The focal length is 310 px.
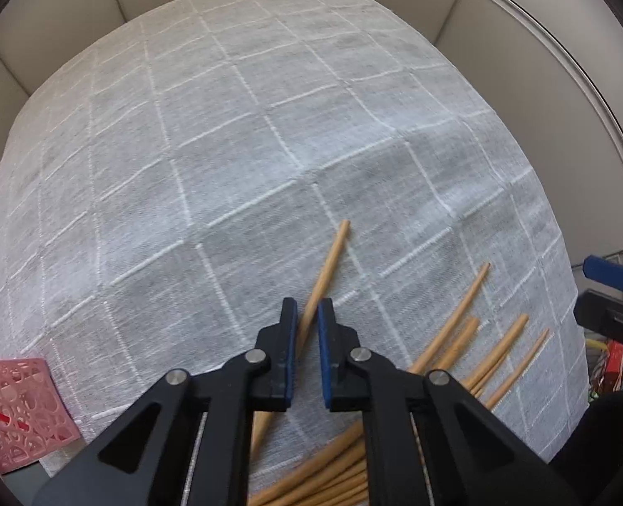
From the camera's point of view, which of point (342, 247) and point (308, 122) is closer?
point (342, 247)

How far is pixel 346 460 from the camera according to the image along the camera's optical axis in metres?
0.10

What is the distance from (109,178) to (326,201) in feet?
0.53

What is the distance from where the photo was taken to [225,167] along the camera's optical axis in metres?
0.15

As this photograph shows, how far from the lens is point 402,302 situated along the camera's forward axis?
0.14 metres

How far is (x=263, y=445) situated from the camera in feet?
0.37

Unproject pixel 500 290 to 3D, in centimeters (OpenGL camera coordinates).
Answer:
(13.2, -2.8, -14.2)

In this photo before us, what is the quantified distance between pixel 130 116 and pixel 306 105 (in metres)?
0.15

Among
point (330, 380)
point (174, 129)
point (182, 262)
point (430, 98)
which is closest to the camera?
point (330, 380)

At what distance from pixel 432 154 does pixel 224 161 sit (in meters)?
0.14

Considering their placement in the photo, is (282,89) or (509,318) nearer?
(509,318)

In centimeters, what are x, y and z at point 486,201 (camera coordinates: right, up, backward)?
(13.0, 3.7, -15.5)

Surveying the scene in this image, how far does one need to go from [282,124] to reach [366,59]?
115 mm

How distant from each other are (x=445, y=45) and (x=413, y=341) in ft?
2.39

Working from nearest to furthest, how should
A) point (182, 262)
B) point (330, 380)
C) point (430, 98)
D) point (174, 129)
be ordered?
point (330, 380)
point (182, 262)
point (174, 129)
point (430, 98)

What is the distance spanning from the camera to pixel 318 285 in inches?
5.18

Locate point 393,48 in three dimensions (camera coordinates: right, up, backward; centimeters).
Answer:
(8.6, 20.6, -18.8)

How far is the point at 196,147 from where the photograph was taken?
151mm

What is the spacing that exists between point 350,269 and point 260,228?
5.4 cm

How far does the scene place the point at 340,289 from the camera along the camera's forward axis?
0.14 metres

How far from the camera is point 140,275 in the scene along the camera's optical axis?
127 mm

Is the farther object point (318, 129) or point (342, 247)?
point (318, 129)

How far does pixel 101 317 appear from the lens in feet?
0.40
